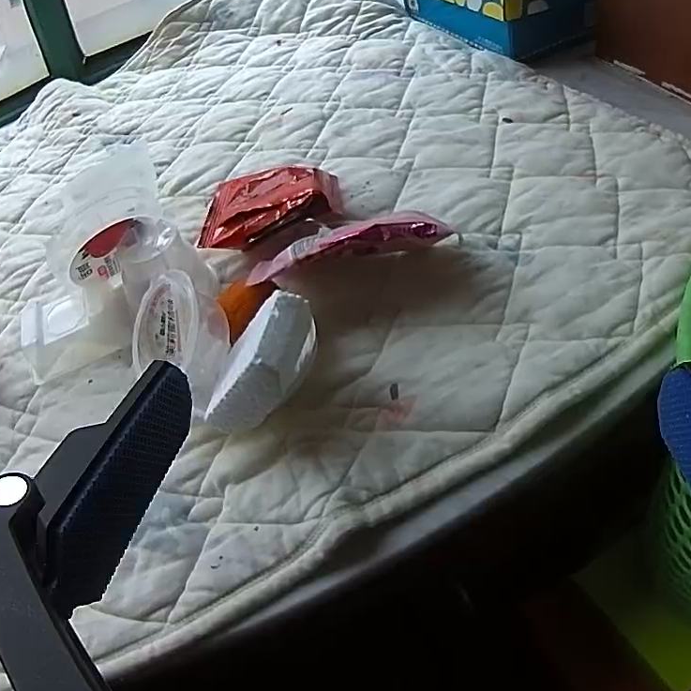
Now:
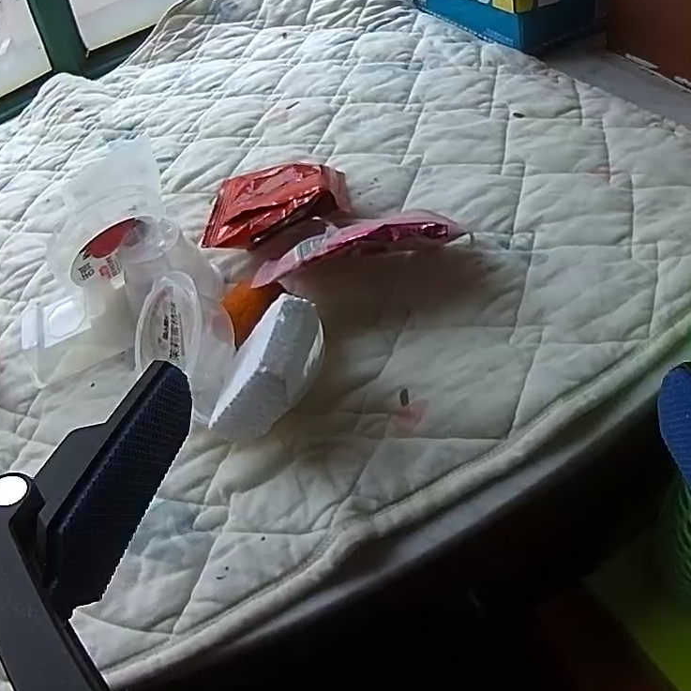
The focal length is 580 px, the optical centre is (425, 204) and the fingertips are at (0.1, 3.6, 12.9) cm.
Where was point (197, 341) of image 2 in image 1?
[193, 338]
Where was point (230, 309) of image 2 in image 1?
[225, 307]
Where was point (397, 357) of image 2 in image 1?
[387, 354]
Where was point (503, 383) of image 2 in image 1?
[489, 377]
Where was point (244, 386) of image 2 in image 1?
[238, 379]
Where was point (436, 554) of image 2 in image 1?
[425, 544]
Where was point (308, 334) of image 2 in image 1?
[301, 329]
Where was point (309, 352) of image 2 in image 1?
[302, 347]
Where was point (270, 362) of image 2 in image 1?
[264, 354]
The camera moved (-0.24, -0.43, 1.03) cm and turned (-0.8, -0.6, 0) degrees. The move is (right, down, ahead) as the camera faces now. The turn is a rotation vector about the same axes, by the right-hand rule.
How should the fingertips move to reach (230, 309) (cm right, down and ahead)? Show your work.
Same point in image 1: (225, 307)
Lens distortion: small
Without the rotation = (225, 307) rotated by (0.8, 0.6, 0) degrees = (232, 298)
Shift in y = 298 - 309 = -11 px
Pixels from centre = 298 - 204 = 94 px
Depth = (focal length * move down - pixels from centre * move ahead) / shift = (580 * (-0.43) - 94 * 1.03) / (-11) = (-249.4 - 96.82) / (-11) = -346.22 / (-11) = 31.5 cm
Right of the camera: about -11.2 cm
Down from the camera: about 6.1 cm
Offset = (right, down, depth) - fingertips = (-11.2, 6.1, 31.5) - (0.1, 3.6, 12.9) = (-11.3, 2.5, 18.6) cm
Would closing now pinch that exact spot? no
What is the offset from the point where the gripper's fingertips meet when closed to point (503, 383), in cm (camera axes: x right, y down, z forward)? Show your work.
Same point in image 1: (489, 377)
Lens distortion: small
Without the rotation = (489, 377) rotated by (0.8, 0.6, 0) degrees = (495, 368)
Shift in y = 368 - 383 = -15 px
Pixels from centre = 368 - 204 = 164 px
Depth = (focal length * move down - pixels from centre * move ahead) / shift = (580 * (-0.43) - 164 * 1.03) / (-15) = (-249.4 - 168.92) / (-15) = -418.32 / (-15) = 27.9 cm
Right of the camera: about 3.9 cm
Down from the camera: about 9.0 cm
Offset = (right, down, depth) - fingertips = (3.9, 9.0, 27.9) - (0.1, 3.6, 12.9) = (3.8, 5.4, 15.0) cm
Would closing now pinch that exact spot? no
